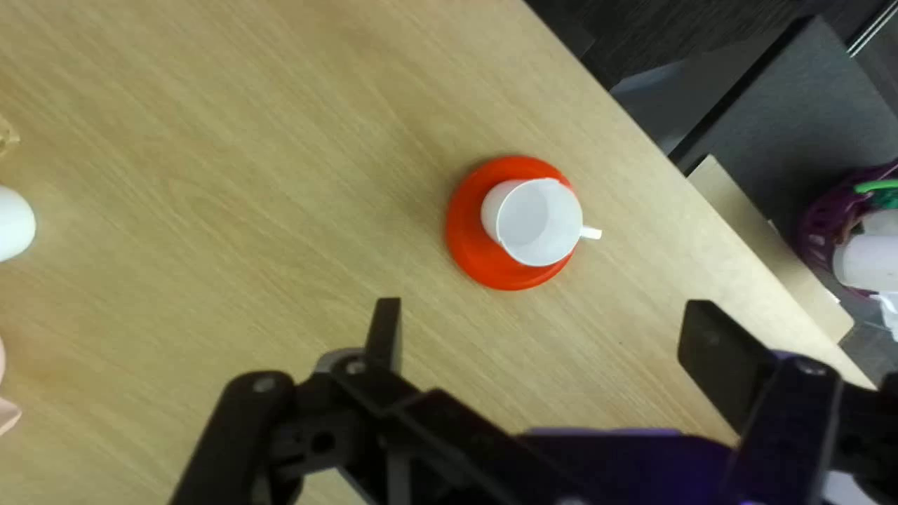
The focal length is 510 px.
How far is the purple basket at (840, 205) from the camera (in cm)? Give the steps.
Physical size ≈ 14.5 cm
Edge pixels: (806, 262), (866, 168)
Apparent size = sqrt((866 - 806)^2 + (262 - 168)^2) = 112 px
Distance = focal length * physical size / apparent size = 510 * 14.5 / 112 = 66.0 cm
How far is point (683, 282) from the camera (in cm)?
55.4
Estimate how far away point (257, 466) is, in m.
0.085
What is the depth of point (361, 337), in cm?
51.4
